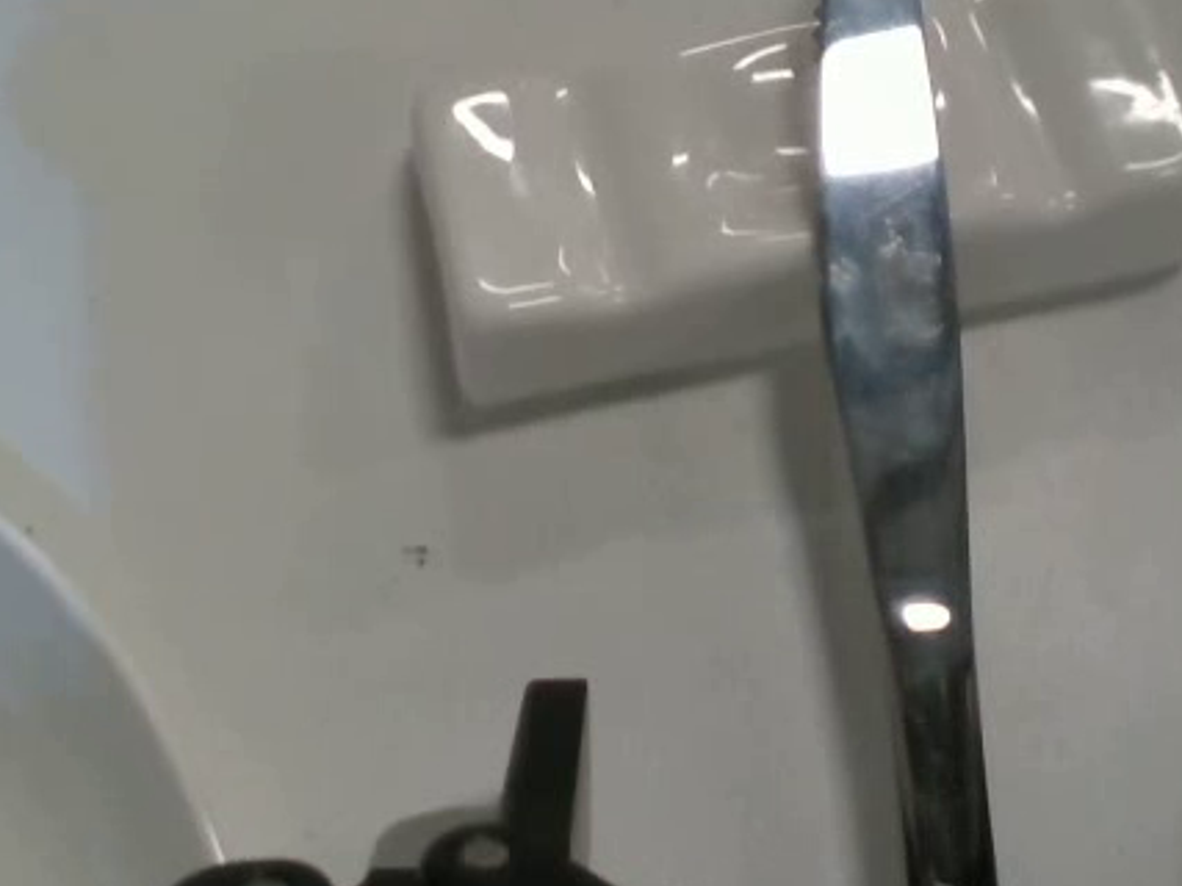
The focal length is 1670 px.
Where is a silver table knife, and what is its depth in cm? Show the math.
Location: (884, 214)
Edges: (839, 400), (961, 390)
Size in pixels = √((961 − 839)² + (400 − 390)²) = 122 px
Real size ≈ 1.6 cm
Distance from the camera = focal length × real size / size in pixels = 1670 × 1.6 / 122 = 21.9 cm
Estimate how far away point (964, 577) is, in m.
0.22
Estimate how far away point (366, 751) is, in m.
0.22
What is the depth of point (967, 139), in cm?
23.1
